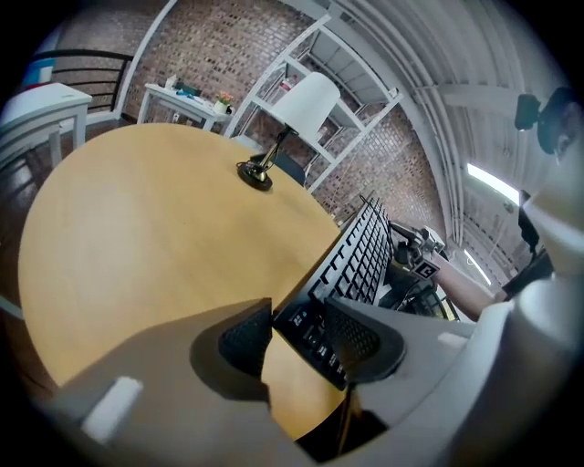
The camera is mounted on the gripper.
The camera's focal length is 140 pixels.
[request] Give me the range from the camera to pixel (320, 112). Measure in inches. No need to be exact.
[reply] Around 12 inches.
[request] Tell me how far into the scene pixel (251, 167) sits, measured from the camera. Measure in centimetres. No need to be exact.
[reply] It's 40 centimetres away.
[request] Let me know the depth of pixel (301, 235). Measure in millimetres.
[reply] The camera is 405 millimetres from pixel (301, 235).
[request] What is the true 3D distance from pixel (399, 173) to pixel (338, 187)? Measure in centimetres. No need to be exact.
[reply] Best guess: 112 centimetres.
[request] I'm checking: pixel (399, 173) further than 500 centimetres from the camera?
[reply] no
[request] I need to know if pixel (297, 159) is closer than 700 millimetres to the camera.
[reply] no
